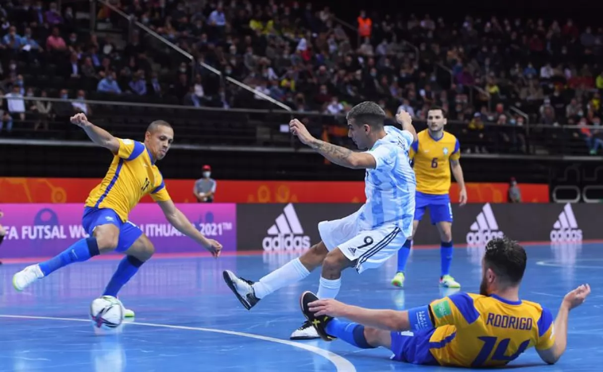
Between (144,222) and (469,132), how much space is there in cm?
1114

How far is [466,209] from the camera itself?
2397cm

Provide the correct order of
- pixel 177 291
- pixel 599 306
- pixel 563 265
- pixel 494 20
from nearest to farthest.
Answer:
pixel 599 306, pixel 177 291, pixel 563 265, pixel 494 20

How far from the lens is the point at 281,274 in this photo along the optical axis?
7.99 meters

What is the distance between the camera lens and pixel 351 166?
6941mm

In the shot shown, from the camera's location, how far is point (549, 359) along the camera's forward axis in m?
6.08

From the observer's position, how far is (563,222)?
25.9m

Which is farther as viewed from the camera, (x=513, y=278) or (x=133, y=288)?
(x=133, y=288)

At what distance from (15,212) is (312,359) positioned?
13257mm

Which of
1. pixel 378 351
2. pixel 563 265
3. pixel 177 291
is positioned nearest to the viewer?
pixel 378 351

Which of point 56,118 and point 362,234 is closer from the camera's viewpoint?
point 362,234

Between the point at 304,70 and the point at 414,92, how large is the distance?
384 cm

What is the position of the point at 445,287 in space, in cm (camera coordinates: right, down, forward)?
(197, 139, 1205)

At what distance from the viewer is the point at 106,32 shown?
1001 inches

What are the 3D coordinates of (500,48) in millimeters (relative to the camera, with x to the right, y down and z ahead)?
(7691, -5303, 34125)

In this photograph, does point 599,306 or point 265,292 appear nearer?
point 265,292

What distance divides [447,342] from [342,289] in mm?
6017

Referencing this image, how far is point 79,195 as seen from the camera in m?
20.7

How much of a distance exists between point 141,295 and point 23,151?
10.8 meters

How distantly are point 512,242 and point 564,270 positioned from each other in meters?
9.79

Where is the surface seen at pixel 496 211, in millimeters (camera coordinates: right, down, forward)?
(5429, 698, 24578)

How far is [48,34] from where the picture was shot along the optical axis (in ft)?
74.8

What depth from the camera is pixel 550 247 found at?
2231 centimetres
